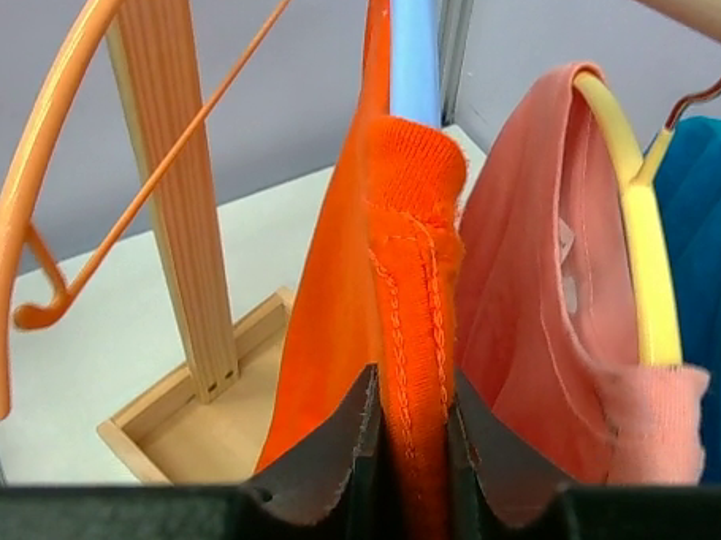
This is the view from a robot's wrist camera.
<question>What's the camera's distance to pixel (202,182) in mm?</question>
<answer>Roughly 465 millimeters.</answer>
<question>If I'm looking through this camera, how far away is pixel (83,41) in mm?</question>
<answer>Around 249 millimeters.</answer>
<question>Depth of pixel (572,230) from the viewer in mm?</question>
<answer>Close to 266 millimeters.</answer>
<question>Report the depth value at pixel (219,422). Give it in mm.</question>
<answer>Somewhere near 654 millimeters.</answer>
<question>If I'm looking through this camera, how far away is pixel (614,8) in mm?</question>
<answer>Maybe 632 millimeters.</answer>
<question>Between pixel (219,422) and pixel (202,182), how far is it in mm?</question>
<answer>292 millimeters</answer>
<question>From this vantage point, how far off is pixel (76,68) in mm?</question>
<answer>248 millimeters.</answer>
